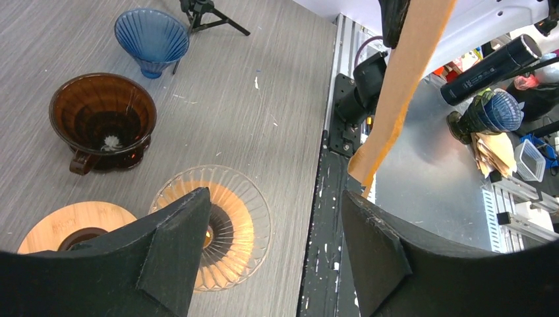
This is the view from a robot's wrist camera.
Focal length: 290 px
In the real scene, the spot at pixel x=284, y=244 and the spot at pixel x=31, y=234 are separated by 31.1 centimeters, point to point.
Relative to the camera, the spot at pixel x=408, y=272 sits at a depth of 7.3 centimeters.
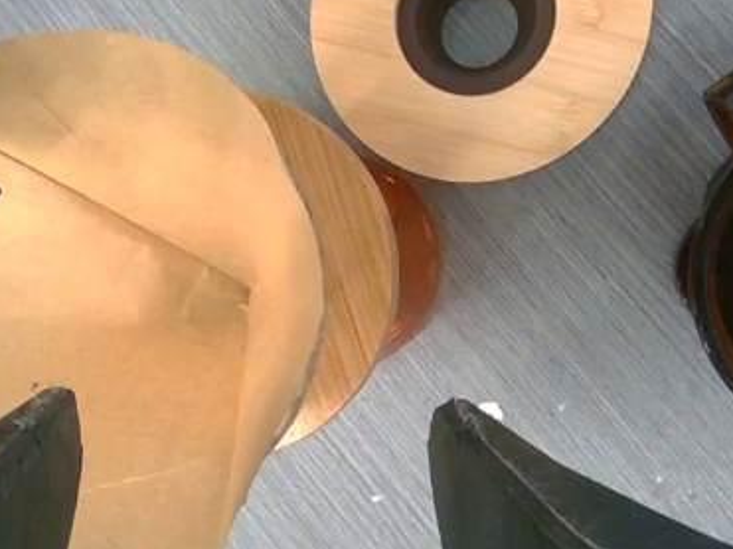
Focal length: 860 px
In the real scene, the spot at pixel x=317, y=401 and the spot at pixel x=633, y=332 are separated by 16.6 centimeters, point to point.
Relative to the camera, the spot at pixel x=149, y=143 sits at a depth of 16.8 centimeters.
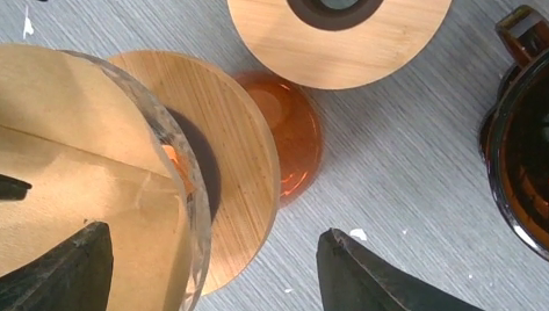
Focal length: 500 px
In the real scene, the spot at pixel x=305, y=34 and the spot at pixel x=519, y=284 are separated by 18.8 centimeters, point to point.
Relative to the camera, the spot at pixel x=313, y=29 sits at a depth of 27.9 centimeters.
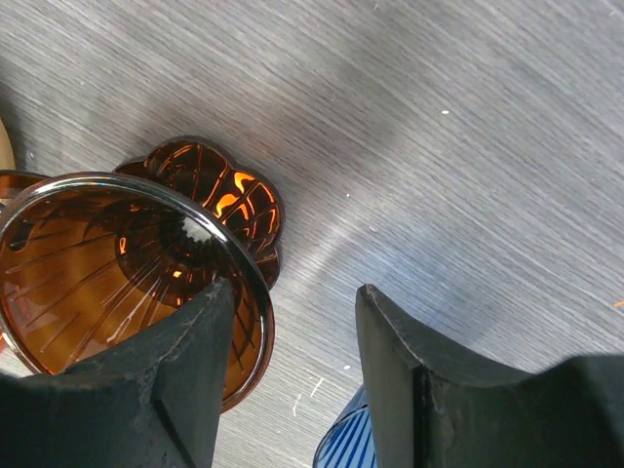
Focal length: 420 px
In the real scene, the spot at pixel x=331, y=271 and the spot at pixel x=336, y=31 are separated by 11.7 centimeters, point to point.
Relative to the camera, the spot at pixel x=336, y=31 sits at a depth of 18.0 centimeters.
